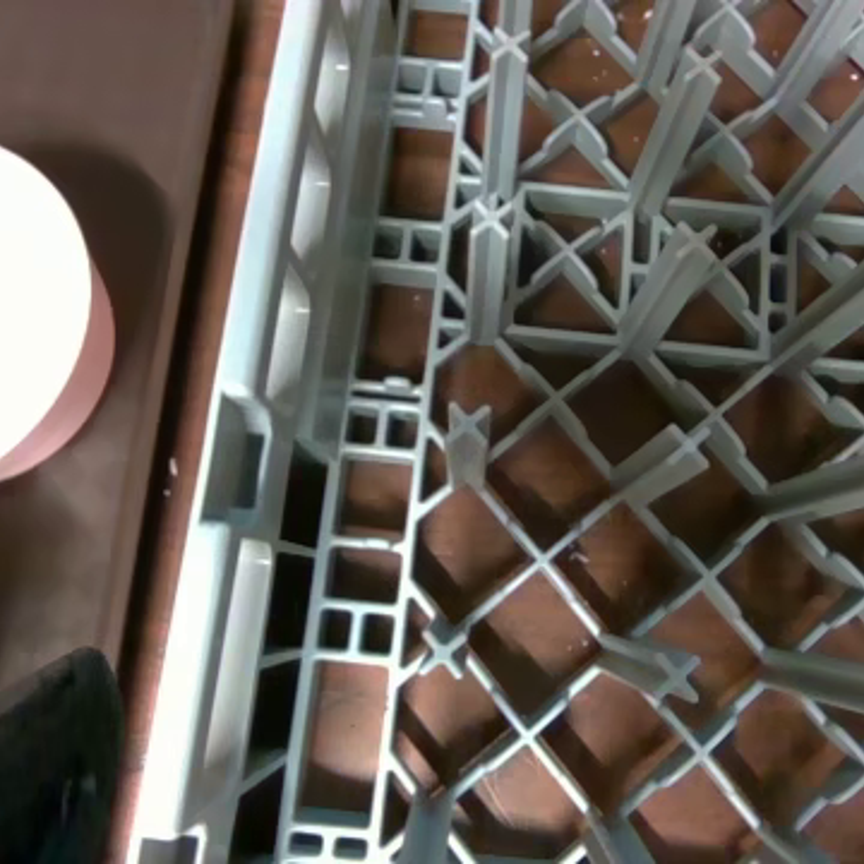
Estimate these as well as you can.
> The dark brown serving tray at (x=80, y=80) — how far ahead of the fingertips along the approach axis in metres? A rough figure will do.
Approx. 0.26 metres.
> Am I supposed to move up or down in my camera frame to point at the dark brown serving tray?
Needs to go up.
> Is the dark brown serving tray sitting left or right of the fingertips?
That's left.
